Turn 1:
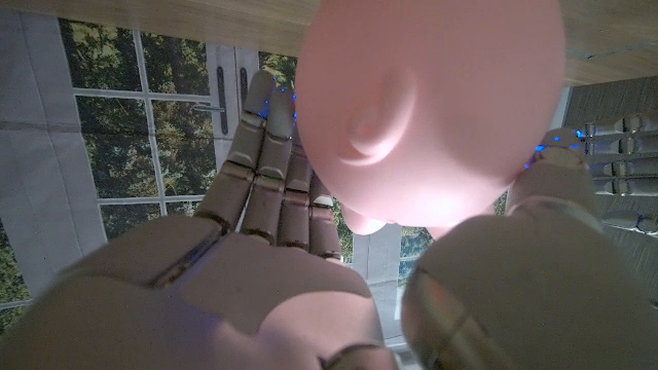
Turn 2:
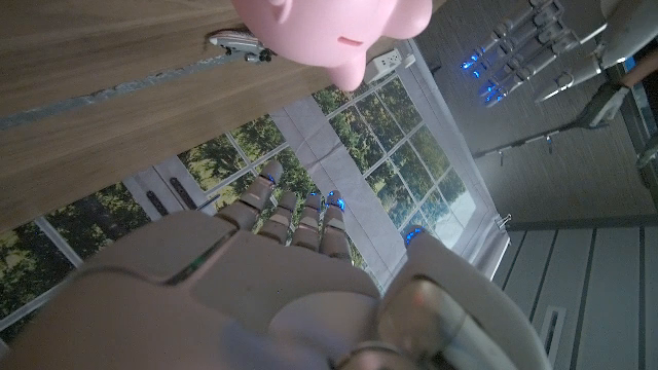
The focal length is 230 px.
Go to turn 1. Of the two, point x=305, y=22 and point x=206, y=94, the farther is point x=206, y=94.
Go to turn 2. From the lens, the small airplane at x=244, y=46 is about 10.4 in away.
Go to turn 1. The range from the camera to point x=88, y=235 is 19.0 in.
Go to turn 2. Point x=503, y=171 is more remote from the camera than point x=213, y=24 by 79.6 in.
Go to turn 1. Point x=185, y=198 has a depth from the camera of 20.2 in.
